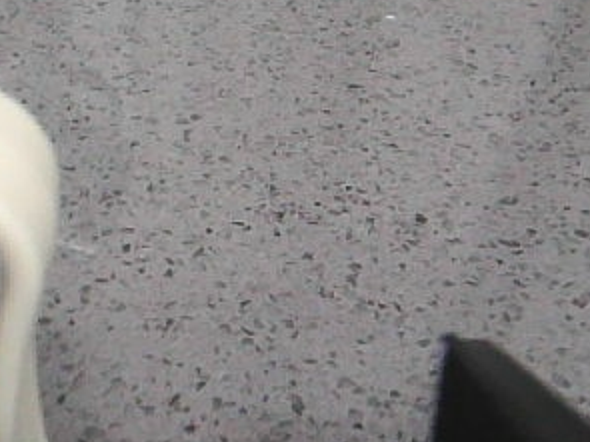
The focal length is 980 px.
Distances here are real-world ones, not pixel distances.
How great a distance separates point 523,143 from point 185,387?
12.7 cm

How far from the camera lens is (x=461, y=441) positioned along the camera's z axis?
110 mm

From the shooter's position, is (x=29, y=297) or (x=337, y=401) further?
(x=337, y=401)

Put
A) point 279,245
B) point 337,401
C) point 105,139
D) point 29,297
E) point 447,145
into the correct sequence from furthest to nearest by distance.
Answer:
point 447,145
point 105,139
point 279,245
point 337,401
point 29,297

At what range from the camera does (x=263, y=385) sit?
7.19 inches

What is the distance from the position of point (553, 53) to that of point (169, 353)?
17.7 centimetres

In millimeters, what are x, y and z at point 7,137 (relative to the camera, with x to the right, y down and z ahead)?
(-27, -8, 92)

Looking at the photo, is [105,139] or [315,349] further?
[105,139]

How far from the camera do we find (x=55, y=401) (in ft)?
0.565

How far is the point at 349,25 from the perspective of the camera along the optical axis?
306mm

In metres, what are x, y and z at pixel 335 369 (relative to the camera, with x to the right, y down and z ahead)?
(0.007, 0.028, 0.189)

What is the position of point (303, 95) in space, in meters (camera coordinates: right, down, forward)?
(0.002, -0.034, 0.269)

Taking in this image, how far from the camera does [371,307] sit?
0.670ft

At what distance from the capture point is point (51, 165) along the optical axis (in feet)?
0.322

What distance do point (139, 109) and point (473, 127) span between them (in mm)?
89

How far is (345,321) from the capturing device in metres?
0.200

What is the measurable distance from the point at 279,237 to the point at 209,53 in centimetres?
8.4

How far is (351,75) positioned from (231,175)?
2.51 inches

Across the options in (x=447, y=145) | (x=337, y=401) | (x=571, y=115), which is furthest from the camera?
(x=571, y=115)

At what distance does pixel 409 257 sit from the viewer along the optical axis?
0.219m

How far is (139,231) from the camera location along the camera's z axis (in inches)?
8.36

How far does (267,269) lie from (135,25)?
0.370ft

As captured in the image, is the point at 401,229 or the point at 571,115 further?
the point at 571,115
